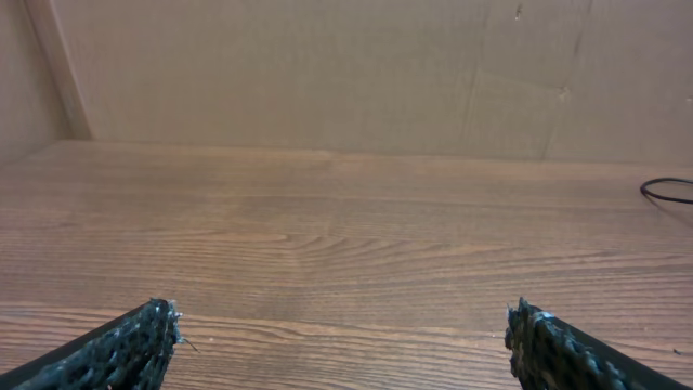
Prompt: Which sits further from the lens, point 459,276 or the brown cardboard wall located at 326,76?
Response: the brown cardboard wall located at 326,76

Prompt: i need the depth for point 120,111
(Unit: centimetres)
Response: 62.0 cm

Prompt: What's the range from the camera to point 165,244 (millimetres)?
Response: 389 mm

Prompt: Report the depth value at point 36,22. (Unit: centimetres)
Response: 55.9 cm

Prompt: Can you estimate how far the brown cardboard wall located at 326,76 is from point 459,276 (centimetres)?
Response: 37.8 cm

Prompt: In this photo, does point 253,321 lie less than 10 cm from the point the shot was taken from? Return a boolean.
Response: false

